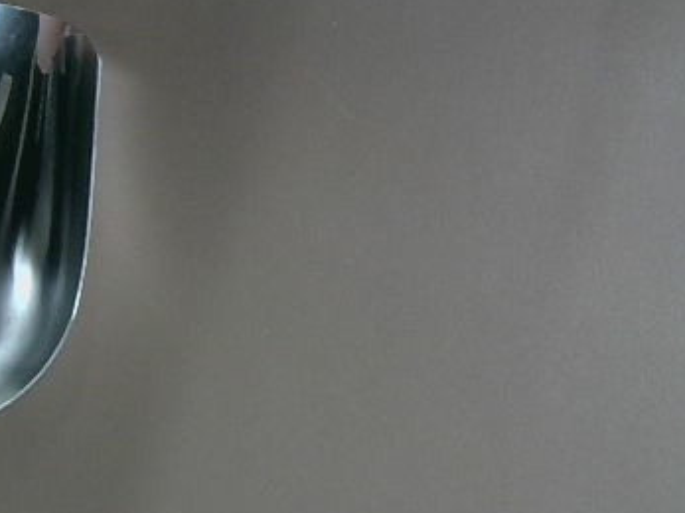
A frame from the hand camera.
Query: From this vantage point, how far off is pixel (672,148)? Give it in cm. Tell me briefly.
Result: Depth: 33 cm.
Query: Is pixel (474,105) more than 50 cm from where the picture was taken? Yes or no?
Result: No.
Query: How far apart, point to point, are pixel (614,160) and pixel (672,148)? Give it in cm. Tell me briefly.
Result: Roughly 2 cm in a straight line.
